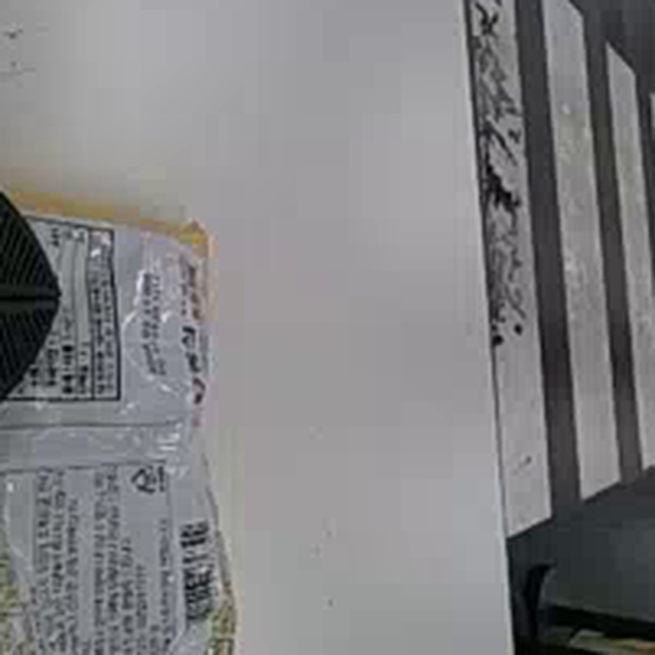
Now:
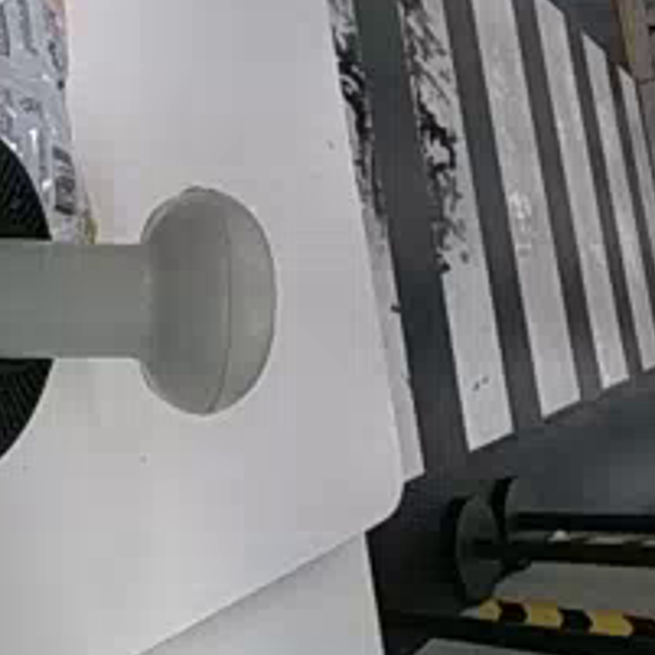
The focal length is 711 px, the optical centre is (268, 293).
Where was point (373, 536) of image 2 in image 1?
hidden
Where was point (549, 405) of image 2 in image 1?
[588, 486]
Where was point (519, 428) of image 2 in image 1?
[557, 511]
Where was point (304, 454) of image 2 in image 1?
out of view
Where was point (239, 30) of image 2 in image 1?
[389, 205]
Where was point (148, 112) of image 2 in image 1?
[287, 337]
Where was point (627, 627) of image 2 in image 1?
out of view
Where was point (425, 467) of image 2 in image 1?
hidden
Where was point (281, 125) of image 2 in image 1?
[425, 318]
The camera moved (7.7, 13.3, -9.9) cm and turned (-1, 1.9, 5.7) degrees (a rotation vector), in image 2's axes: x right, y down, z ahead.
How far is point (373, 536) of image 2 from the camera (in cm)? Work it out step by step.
Same point in image 1: hidden, so can't triangulate
Estimated depth ≈ 189.8 cm
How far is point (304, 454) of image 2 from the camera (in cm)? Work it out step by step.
Same point in image 1: out of view, so can't triangulate
Estimated depth ≈ 52.2 cm
